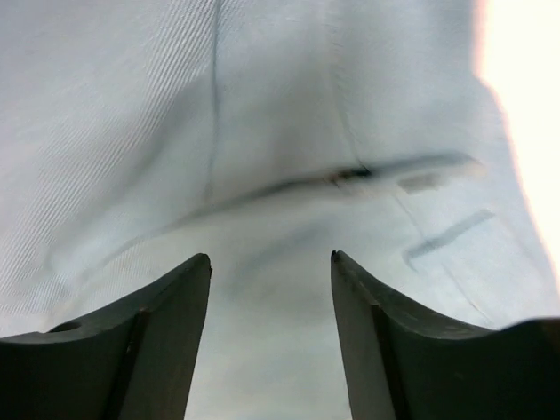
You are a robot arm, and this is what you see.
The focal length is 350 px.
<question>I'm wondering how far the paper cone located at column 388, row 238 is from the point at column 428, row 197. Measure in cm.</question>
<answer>Not in frame</answer>
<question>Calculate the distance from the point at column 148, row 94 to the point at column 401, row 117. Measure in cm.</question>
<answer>11.8</answer>
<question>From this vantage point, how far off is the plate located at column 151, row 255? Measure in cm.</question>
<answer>Not in view</answer>
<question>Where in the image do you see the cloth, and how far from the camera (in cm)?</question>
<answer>column 264, row 158, 17.5 centimeters</answer>
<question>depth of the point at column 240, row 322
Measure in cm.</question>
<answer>23.1</answer>
